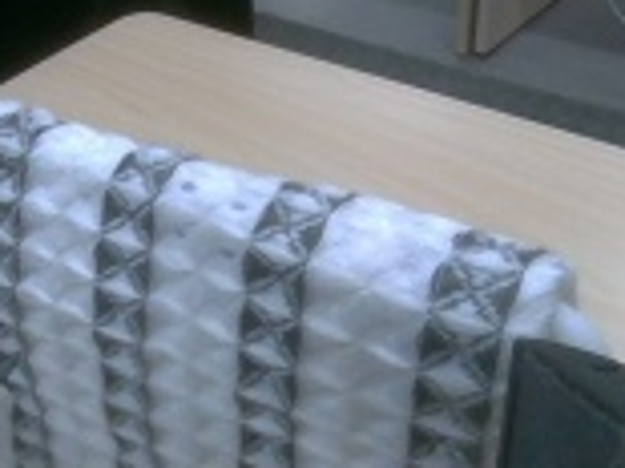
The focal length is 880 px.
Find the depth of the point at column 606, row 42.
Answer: 187.1 centimetres
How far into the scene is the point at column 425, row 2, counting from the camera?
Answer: 206.6 centimetres
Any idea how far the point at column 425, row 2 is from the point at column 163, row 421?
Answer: 197.1 centimetres
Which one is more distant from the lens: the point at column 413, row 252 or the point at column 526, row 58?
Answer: the point at column 526, row 58
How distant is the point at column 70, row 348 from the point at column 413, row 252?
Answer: 8.6 centimetres
